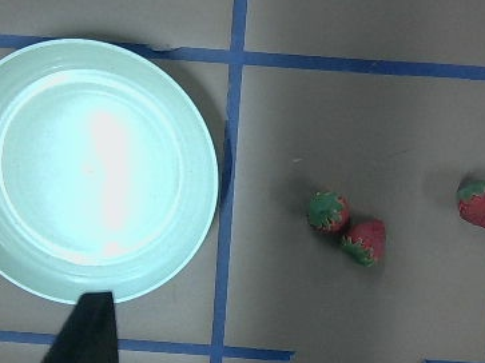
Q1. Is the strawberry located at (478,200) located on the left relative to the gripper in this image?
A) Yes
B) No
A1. B) No

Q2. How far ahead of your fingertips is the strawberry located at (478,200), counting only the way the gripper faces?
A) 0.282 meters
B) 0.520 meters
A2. A) 0.282 meters

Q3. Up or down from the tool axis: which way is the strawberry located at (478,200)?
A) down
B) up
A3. A) down

